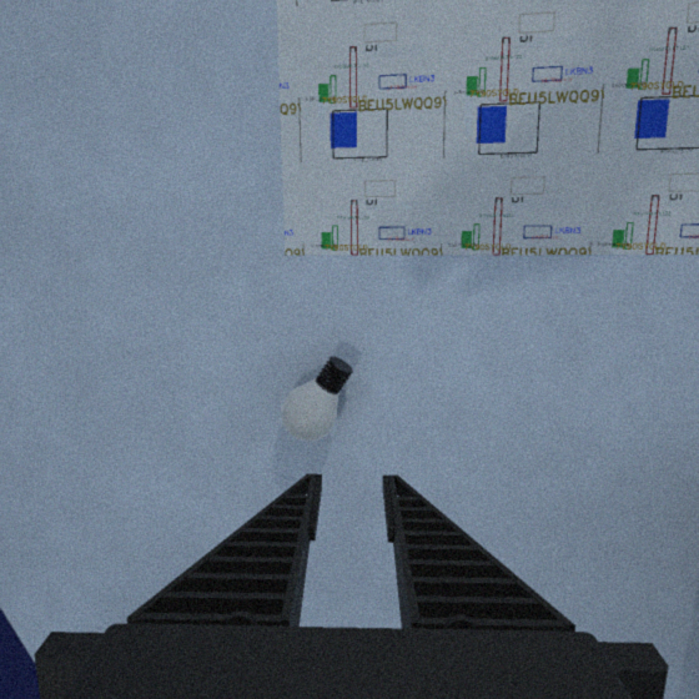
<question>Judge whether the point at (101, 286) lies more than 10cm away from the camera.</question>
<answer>yes</answer>
